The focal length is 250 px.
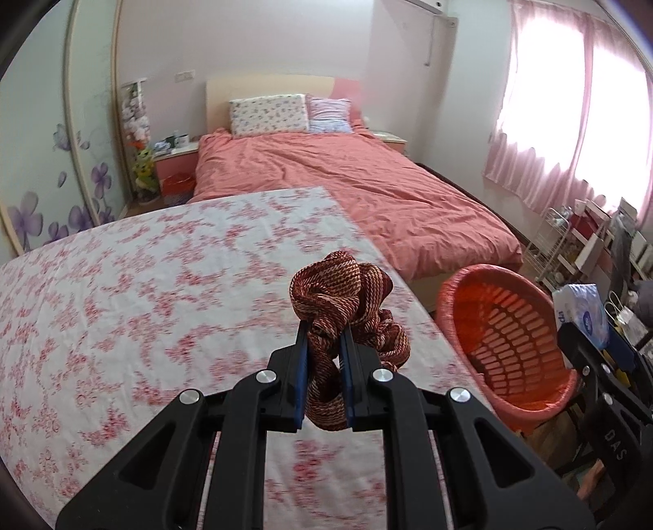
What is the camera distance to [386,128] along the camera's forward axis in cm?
255.8

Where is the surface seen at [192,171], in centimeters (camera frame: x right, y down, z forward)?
(-108.9, -77.9, 174.9)

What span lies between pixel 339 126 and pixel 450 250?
5.712 feet

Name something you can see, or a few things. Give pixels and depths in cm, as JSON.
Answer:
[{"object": "floral table", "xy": [123, 285], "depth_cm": 26.0}, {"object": "red knit scrunchie", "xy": [343, 294], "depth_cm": 12.0}]

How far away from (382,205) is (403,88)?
226.6cm

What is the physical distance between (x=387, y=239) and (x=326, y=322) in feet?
2.481

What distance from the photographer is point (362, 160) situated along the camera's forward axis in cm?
152.4

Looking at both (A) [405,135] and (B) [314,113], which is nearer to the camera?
(B) [314,113]

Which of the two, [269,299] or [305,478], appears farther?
[269,299]

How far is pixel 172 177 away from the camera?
5.607ft

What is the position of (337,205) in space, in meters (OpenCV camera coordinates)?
(0.023, -0.114, 0.460)

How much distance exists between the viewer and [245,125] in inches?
69.54

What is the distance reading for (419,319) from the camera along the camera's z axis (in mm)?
274

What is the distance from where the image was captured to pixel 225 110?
1.767 m

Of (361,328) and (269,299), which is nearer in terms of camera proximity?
(361,328)

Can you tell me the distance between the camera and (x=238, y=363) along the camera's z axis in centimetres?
21.4

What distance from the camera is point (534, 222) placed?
69.56 inches

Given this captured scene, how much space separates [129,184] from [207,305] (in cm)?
248.5
